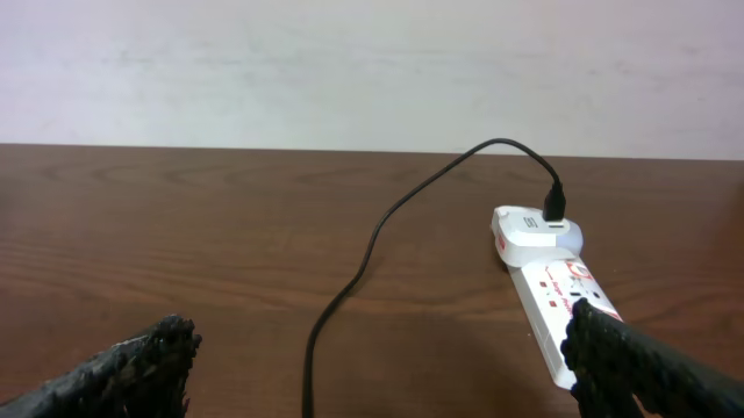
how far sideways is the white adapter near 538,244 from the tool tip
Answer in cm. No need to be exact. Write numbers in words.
Right by fifteen centimetres
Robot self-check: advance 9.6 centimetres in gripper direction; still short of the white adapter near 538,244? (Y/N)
Y
